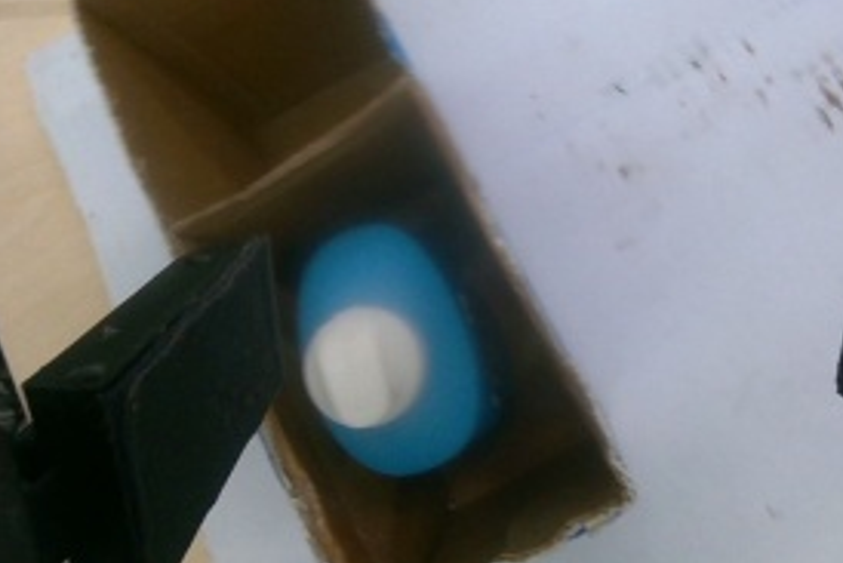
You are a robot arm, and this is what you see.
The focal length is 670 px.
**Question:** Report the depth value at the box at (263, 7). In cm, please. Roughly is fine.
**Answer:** 30 centimeters

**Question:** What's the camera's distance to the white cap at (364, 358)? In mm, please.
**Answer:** 174 millimeters

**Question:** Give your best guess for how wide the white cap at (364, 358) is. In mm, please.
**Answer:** 32 millimeters

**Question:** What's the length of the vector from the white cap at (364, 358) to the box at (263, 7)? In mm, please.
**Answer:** 198 millimeters

